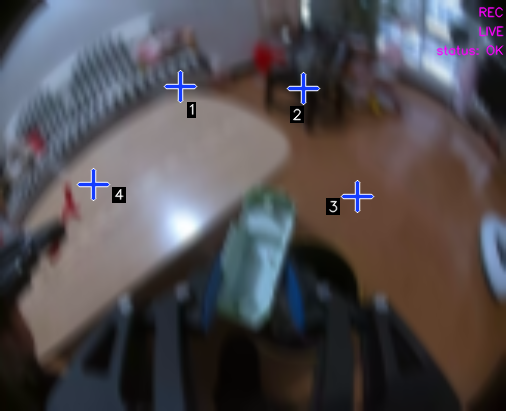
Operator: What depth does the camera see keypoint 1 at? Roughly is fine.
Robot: That's 86 centimetres.
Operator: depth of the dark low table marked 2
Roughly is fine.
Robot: 88 centimetres or so.
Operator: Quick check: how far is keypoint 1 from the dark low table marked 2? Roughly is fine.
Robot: roughly 67 centimetres
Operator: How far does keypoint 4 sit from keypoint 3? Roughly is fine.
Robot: I'd say 88 centimetres.
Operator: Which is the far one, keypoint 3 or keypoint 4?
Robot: Keypoint 3 sits farther back.
